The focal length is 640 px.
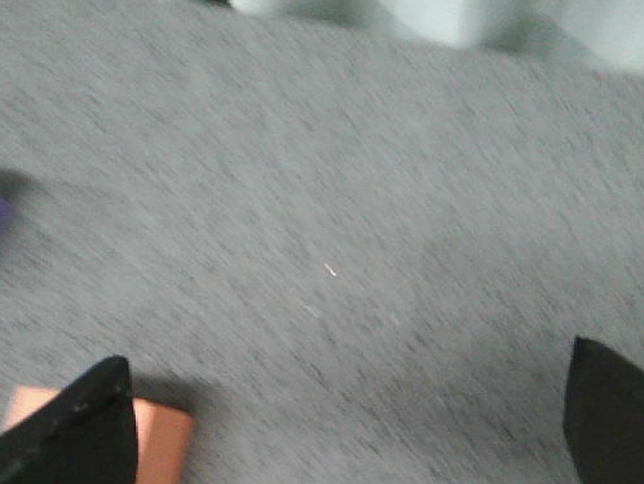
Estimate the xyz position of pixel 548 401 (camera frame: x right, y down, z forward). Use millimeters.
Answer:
(115, 81, 326)

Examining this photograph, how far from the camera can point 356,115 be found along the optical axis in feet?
1.305

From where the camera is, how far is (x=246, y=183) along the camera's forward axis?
38.6 centimetres

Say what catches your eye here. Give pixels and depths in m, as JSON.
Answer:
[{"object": "counter", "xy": [420, 223], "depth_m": 0.367}]

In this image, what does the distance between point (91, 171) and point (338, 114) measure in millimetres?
156

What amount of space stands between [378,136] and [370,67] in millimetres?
52

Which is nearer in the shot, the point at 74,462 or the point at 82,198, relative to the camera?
the point at 74,462

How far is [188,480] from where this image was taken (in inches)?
12.89

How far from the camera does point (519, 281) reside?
1.147 feet

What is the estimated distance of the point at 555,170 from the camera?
372 millimetres

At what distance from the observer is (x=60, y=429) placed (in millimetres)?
89

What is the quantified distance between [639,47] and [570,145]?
6.9 cm

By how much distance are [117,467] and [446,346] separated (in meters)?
0.256

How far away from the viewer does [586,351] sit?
4.19 inches

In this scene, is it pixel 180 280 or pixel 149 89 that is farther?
pixel 149 89

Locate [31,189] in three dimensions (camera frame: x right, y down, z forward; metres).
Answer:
(-0.175, -0.032, 0.392)

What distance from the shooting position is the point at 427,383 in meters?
0.334

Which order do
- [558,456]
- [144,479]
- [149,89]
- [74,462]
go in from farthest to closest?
[149,89] > [558,456] > [144,479] > [74,462]
